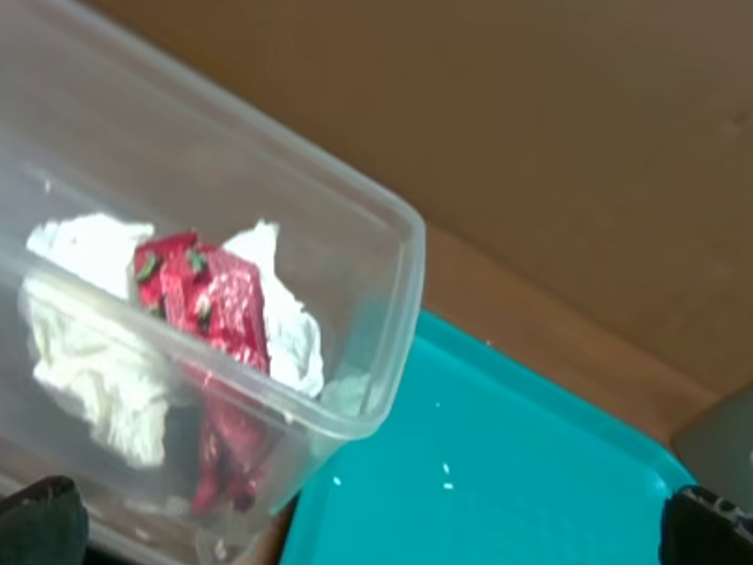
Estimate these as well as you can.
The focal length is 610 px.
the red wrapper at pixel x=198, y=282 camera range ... 28.2 centimetres
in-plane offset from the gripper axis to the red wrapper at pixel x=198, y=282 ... 8.3 centimetres to the left / 4.6 centimetres down
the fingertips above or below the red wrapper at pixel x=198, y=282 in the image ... below
